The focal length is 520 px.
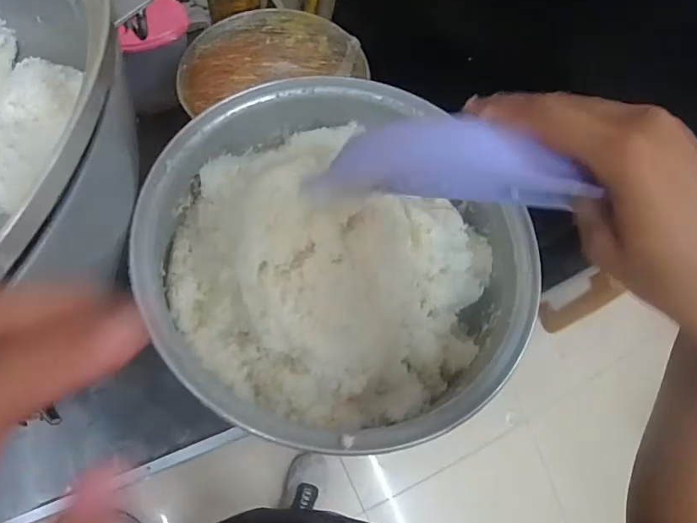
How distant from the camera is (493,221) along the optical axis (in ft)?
1.672

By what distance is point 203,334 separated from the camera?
0.443 m

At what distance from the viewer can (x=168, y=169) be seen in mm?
435

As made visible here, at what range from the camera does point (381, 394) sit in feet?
1.532

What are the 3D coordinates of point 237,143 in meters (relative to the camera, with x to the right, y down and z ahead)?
(-0.112, -0.127, 0.532)

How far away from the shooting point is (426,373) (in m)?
0.495

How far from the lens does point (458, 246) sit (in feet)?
1.605

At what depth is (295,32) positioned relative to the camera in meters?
0.648

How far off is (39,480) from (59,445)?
5.6 cm

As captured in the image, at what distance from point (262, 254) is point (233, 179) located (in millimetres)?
102

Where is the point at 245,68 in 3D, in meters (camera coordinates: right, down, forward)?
(-0.119, -0.245, 0.613)

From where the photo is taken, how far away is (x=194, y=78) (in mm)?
605

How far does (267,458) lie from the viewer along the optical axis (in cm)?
154.8

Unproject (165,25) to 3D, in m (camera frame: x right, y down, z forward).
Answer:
(-0.222, -0.319, 0.604)
